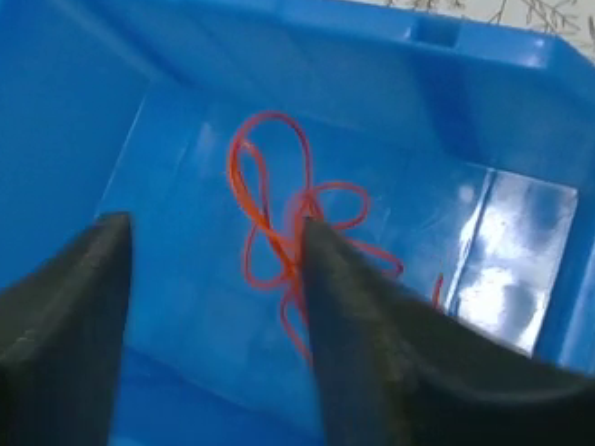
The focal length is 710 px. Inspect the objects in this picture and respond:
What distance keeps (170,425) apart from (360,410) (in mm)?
153

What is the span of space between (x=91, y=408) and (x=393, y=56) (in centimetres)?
14.1

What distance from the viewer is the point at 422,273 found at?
0.294 m

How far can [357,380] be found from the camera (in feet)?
0.304

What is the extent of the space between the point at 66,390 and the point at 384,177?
231mm

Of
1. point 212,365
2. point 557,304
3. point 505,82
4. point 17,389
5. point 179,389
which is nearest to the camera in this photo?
point 17,389

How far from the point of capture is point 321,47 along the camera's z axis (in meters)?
0.221

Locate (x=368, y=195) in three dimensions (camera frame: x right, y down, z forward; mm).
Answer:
(29, -12, 306)

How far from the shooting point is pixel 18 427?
0.221 feet

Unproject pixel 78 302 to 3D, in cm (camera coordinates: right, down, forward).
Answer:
(-3.0, 1.1, 9.5)

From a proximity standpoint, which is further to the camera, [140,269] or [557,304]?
[140,269]

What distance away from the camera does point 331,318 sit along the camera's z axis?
10.9cm

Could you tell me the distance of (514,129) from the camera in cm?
23.7

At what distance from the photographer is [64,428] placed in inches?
3.41

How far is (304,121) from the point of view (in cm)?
32.0

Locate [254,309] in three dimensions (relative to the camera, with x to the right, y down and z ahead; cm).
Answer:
(-1.9, 3.7, 31.0)

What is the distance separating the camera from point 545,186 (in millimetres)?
287

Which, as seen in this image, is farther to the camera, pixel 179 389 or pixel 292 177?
pixel 292 177

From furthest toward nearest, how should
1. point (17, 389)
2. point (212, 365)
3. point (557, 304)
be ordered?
point (212, 365), point (557, 304), point (17, 389)

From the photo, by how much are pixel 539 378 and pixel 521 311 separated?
218 mm

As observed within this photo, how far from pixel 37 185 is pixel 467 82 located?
18.5 cm

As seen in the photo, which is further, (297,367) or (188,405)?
(297,367)

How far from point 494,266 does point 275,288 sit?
0.089 metres
